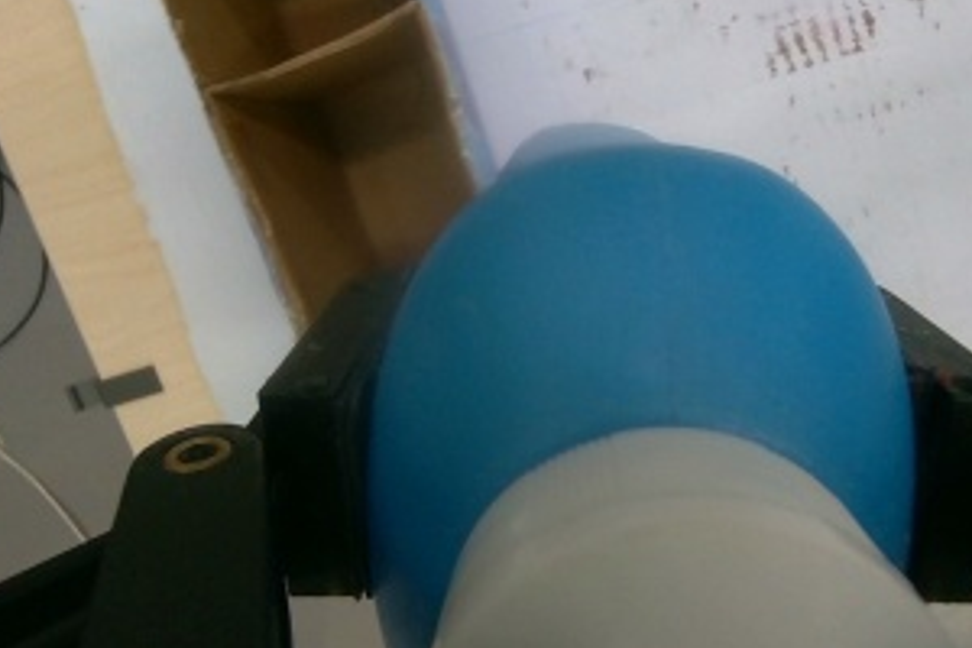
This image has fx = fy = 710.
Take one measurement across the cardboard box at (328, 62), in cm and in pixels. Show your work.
Real size ≈ 10.3 cm
Edge pixels: (208, 106), (428, 26)
Apparent size = √((428 - 208)² + (106 - 26)²) = 234 px
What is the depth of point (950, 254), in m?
0.475
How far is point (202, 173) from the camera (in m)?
0.470
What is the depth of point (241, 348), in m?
0.493
